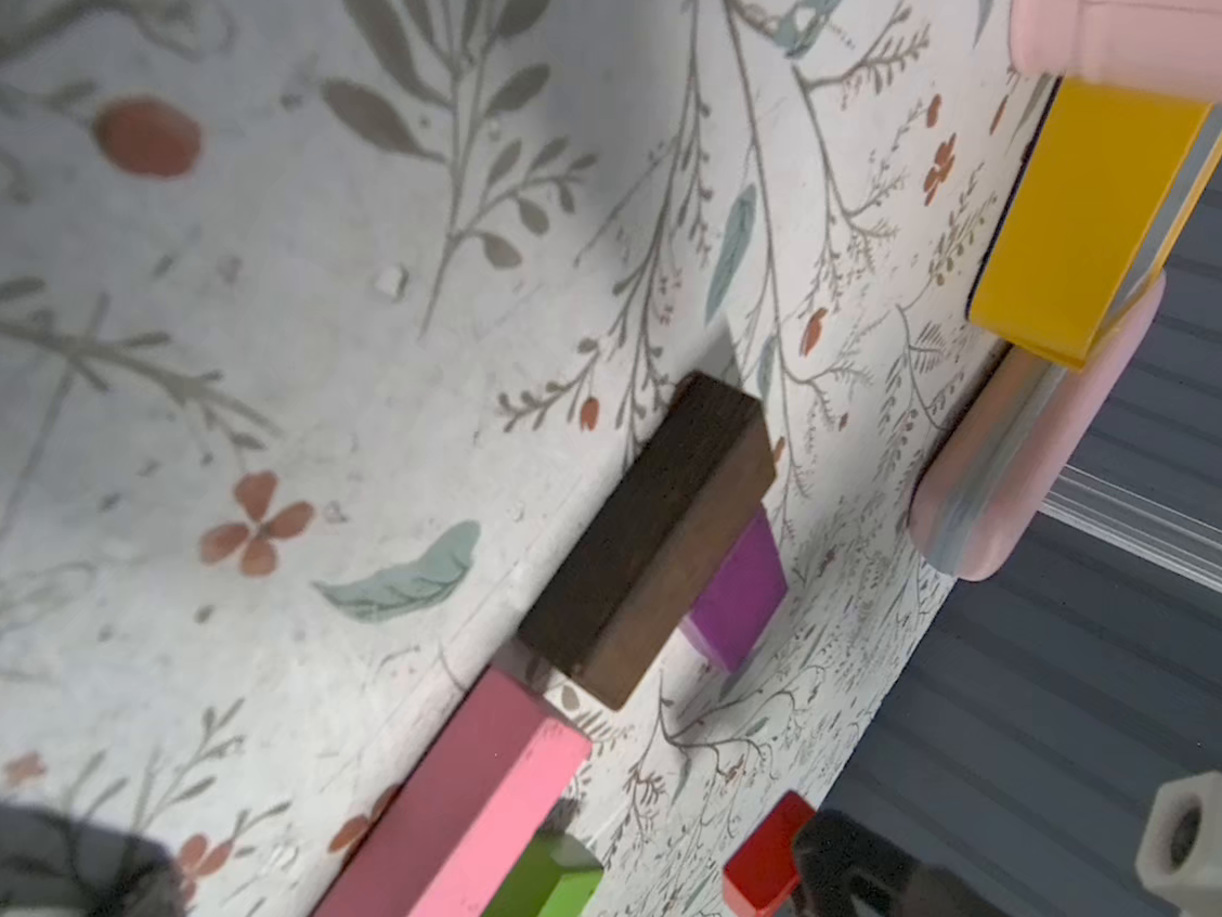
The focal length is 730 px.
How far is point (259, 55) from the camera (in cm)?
6.2
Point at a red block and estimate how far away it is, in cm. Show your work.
Location: (759, 878)
Endpoints: (732, 911), (814, 813)
Apparent span = sqrt((814 - 732)**2 + (911 - 813)**2) = 128 px
Actual span ~ 3.2 cm
Depth = focal length * actual span / apparent span = 730 * 3.2 / 128 = 18.2 cm
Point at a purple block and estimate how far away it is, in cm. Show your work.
Location: (738, 603)
Endpoints: (704, 655), (776, 548)
Apparent span = sqrt((776 - 704)**2 + (655 - 548)**2) = 129 px
Actual span ~ 3.0 cm
Depth = focal length * actual span / apparent span = 730 * 3.0 / 129 = 17.0 cm
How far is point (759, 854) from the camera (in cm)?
18.6
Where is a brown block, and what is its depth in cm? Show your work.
Location: (637, 570)
Endpoints: (566, 674), (754, 398)
Apparent span = sqrt((754 - 566)**2 + (674 - 398)**2) = 334 px
Actual span ~ 5.9 cm
Depth = focal length * actual span / apparent span = 730 * 5.9 / 334 = 12.9 cm
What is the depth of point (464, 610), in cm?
12.0
